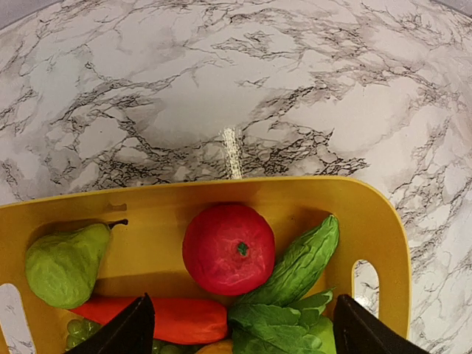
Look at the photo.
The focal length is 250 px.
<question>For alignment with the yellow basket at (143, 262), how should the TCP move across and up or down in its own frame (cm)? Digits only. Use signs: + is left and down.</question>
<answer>(+9.3, +7.2)</answer>
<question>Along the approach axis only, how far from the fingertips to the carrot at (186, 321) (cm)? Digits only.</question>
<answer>4.9</answer>
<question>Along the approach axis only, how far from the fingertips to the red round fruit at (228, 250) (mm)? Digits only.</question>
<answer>66</answer>
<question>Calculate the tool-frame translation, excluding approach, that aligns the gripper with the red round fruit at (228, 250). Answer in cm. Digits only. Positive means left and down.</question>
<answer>(+0.9, +2.2)</answer>
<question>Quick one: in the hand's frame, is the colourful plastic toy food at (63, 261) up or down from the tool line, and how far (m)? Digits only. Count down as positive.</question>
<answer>+0.033</answer>
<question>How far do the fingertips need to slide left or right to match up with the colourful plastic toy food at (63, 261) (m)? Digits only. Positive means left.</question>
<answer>+0.140</answer>
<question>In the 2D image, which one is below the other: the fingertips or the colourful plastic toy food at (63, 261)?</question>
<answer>the fingertips</answer>
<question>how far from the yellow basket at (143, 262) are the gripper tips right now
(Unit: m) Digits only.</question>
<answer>0.155</answer>
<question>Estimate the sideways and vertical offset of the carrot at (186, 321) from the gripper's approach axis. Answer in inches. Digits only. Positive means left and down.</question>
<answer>(+1.7, +3.4)</answer>
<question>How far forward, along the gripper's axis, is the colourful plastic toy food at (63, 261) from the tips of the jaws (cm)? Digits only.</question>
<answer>5.1</answer>
